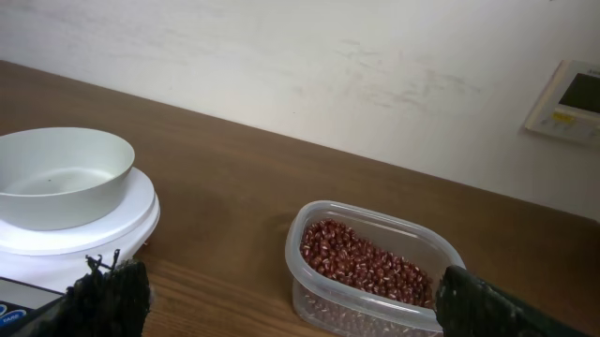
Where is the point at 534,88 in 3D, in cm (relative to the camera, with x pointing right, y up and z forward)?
(42.4, 14.1, 53.8)

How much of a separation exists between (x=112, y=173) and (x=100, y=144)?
33mm

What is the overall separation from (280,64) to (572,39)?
0.49 meters

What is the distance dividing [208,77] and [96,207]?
42.0 centimetres

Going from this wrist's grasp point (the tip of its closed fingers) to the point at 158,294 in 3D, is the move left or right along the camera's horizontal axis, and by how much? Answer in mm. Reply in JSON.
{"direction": "left", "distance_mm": 122}

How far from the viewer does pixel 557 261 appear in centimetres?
45.3

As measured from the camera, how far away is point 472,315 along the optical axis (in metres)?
0.08

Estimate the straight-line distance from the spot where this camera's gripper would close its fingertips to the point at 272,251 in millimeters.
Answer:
255

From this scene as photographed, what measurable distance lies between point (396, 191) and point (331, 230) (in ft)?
0.90

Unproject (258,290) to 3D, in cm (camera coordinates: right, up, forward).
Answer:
(-3.8, -11.9, 29.3)

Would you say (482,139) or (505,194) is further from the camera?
(505,194)

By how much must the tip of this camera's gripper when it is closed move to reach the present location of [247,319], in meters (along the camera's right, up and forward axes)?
(-0.043, -0.099, 0.171)

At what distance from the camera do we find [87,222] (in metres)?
0.26

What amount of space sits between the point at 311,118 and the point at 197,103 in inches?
9.69

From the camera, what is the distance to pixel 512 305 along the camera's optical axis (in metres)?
0.07

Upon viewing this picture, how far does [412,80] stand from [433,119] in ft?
0.29

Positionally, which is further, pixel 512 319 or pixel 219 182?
pixel 219 182

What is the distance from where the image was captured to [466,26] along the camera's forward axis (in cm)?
51.1

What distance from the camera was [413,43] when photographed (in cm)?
53.4

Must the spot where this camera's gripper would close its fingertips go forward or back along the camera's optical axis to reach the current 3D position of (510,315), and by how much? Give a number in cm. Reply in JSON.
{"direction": "back", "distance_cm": 3.0}

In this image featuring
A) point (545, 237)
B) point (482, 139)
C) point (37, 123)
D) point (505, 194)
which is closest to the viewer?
point (37, 123)

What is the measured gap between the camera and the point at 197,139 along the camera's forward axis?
0.54 metres

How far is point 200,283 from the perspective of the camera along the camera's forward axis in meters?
0.29

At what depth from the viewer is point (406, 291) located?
10.62 inches

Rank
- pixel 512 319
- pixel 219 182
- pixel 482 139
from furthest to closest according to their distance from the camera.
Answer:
pixel 482 139
pixel 219 182
pixel 512 319

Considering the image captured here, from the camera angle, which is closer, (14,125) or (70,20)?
(14,125)

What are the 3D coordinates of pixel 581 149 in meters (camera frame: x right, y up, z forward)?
(0.540, 0.035, 0.573)
